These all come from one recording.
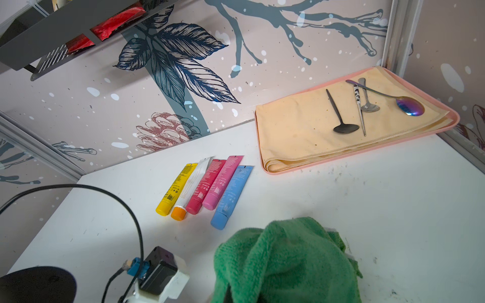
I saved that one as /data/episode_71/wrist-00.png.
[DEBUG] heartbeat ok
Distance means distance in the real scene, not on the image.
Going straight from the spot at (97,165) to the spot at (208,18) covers 69.6 cm.
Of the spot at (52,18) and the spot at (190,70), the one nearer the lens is the spot at (52,18).
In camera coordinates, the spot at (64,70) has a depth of 47.8 cm.
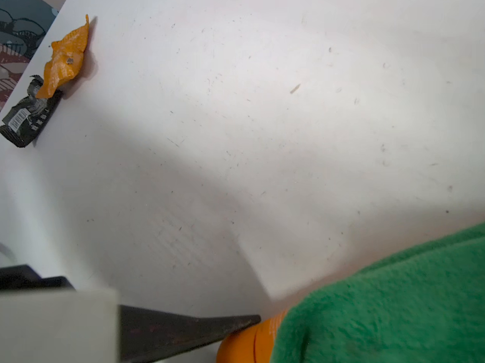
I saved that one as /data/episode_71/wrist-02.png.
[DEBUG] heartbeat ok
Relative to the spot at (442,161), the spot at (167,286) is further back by 7.3 cm.
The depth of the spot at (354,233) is 11.7 cm.
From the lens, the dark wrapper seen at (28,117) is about 34.0 cm away.
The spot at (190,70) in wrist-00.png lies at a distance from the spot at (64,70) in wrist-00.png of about 35.4 cm.
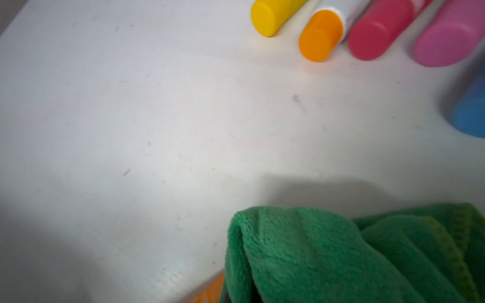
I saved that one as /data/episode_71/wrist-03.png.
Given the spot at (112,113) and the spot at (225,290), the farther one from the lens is the spot at (112,113).
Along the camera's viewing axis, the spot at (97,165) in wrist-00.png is 70.7 cm out.
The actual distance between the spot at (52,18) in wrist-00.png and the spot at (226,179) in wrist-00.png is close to 38.0 cm.
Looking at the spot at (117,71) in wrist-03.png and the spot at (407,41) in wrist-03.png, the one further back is the spot at (117,71) in wrist-03.png.
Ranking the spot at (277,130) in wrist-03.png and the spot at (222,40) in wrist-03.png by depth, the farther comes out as the spot at (222,40) in wrist-03.png.
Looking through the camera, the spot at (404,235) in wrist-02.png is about 10.5 cm away.
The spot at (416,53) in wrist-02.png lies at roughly 12.0 cm from the camera.
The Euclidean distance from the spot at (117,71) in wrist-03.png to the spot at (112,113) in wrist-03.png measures 4.9 cm.
